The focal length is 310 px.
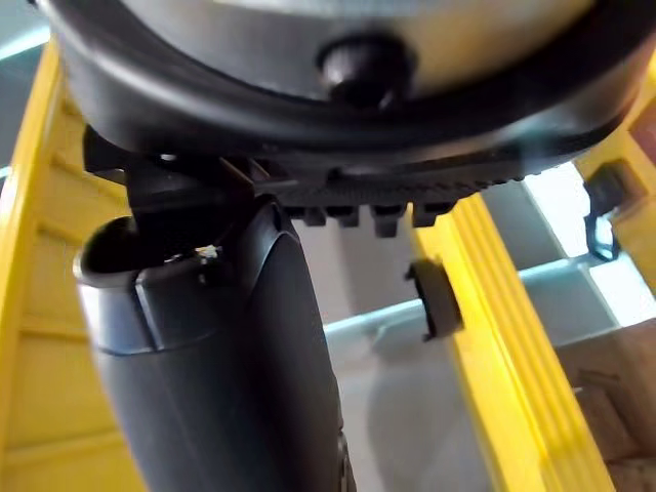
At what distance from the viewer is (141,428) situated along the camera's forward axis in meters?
0.055

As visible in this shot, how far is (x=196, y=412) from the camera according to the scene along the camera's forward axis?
54mm

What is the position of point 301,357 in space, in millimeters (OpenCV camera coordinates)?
(-8, 25, 74)

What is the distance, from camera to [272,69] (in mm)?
49

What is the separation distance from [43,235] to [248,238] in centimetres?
37.7

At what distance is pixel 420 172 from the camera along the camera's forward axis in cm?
7.1

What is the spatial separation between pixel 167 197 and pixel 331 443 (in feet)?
0.246

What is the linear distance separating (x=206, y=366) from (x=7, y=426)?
0.334 m

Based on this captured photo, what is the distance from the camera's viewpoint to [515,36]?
0.153ft

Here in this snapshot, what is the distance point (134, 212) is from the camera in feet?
0.230

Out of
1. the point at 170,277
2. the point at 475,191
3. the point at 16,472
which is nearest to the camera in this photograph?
the point at 170,277

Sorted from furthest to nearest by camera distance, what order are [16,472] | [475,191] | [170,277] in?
[16,472]
[475,191]
[170,277]

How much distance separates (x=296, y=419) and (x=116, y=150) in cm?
7.5

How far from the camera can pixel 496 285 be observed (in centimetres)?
33.2

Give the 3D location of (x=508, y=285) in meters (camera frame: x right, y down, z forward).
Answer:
(0.186, 0.037, 0.330)

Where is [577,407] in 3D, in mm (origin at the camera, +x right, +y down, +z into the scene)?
(236, 152, 298)

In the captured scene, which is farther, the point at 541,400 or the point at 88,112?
the point at 541,400

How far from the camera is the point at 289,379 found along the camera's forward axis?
0.222 feet

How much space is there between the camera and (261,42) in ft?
0.150

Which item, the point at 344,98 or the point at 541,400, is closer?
the point at 344,98

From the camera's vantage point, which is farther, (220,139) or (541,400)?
(541,400)

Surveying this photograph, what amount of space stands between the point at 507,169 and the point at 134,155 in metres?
0.084

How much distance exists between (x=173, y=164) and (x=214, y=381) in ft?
0.156
